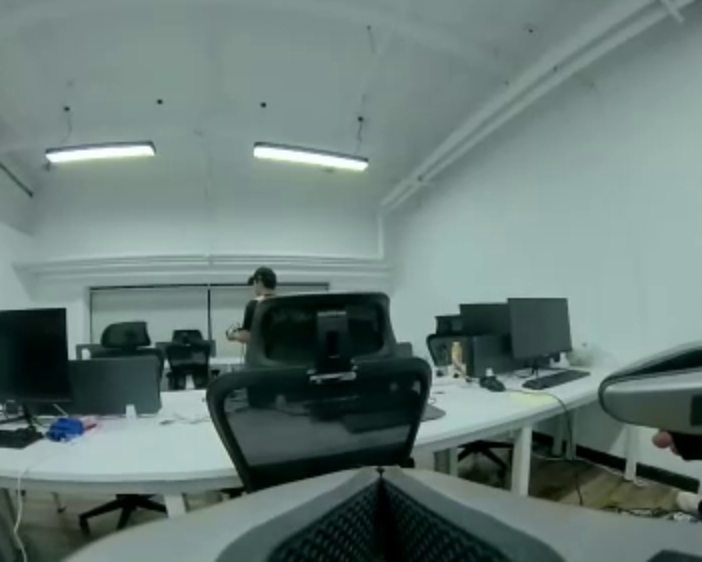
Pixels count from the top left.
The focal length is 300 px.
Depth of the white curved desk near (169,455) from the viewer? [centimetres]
72.7

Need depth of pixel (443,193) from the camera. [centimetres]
367.4

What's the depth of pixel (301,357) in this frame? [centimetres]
63.0

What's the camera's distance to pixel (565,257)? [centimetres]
204.2

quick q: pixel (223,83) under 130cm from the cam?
No.

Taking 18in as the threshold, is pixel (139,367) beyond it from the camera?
Yes.

